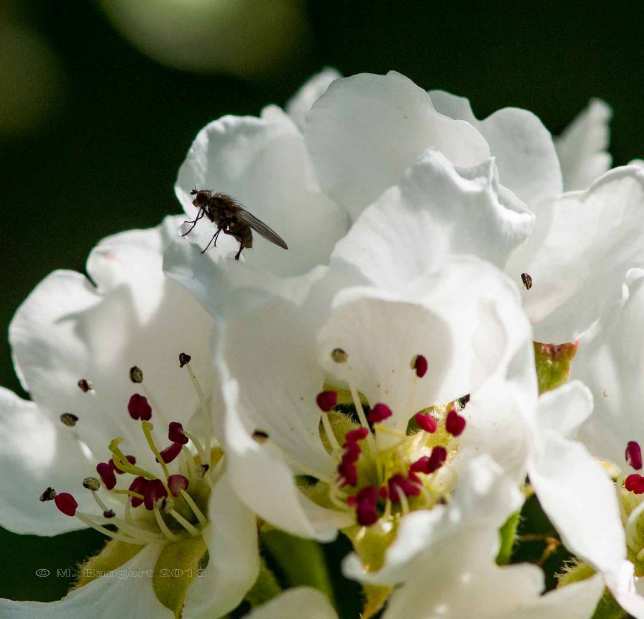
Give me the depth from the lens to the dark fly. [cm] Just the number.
8.0
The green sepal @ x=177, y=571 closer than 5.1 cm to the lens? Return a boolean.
False
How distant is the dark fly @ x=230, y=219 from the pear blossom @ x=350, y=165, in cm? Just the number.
0.7
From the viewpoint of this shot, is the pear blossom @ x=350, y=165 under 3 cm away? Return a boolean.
False
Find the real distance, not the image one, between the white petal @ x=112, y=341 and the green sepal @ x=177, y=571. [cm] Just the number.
1.4
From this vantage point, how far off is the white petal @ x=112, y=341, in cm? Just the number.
8.7
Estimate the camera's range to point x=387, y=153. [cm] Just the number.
8.0
